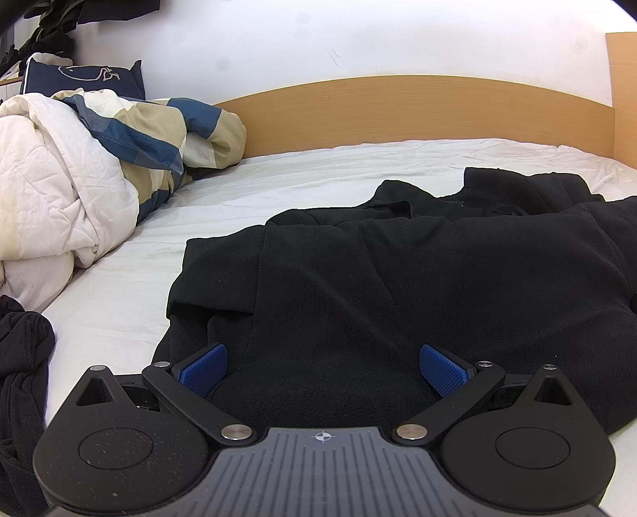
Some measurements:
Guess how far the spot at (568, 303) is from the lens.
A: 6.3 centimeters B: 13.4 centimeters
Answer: B
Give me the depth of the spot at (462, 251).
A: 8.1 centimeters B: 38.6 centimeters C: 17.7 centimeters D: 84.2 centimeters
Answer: C
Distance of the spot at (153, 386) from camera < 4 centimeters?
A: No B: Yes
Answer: A
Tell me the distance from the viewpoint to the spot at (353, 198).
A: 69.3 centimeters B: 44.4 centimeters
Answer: B
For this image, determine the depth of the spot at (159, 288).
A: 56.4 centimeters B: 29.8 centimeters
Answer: B
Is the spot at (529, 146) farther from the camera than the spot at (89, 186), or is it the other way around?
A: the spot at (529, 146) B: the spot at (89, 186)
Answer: A
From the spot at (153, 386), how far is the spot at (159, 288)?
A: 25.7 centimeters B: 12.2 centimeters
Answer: A
